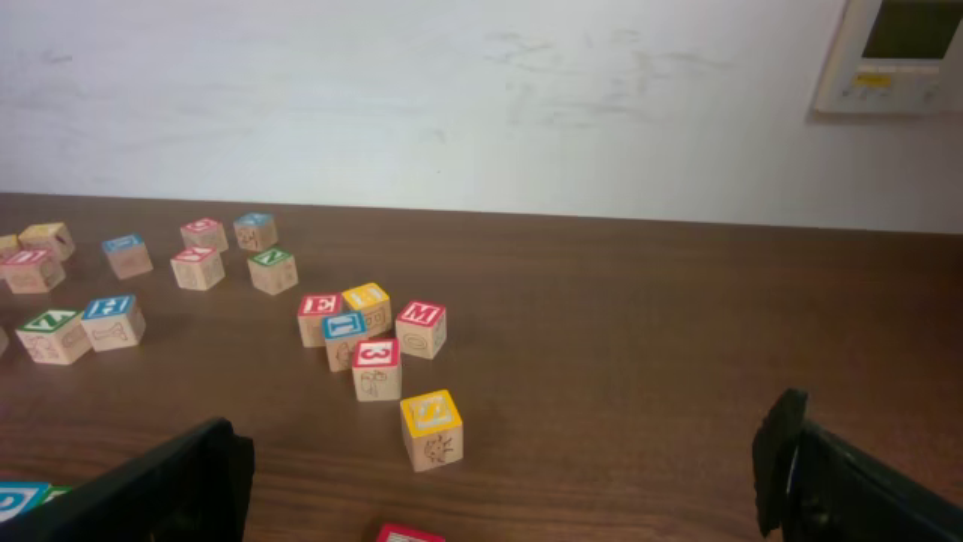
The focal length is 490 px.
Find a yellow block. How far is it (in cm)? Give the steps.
Pixel: (429, 411)
Opposite edges: (405, 419), (455, 406)
Apparent size = √((455 − 405)² + (419 − 406)²) = 52 px
Real size ≈ 3.0 cm
Distance = focal length × real size ÷ apparent size = 490 × 3.0 ÷ 52 = 28.3 cm
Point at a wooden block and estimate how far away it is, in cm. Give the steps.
Pixel: (54, 341)
Opposite edges: (44, 314), (70, 363)
Apparent size = √((70 − 44)² + (363 − 314)²) = 55 px
Real size ≈ 4.2 cm
Distance = focal length × real size ÷ apparent size = 490 × 4.2 ÷ 55 = 37.4 cm
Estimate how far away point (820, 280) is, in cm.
50.0
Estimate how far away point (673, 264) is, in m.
0.52
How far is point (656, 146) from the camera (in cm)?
57.9
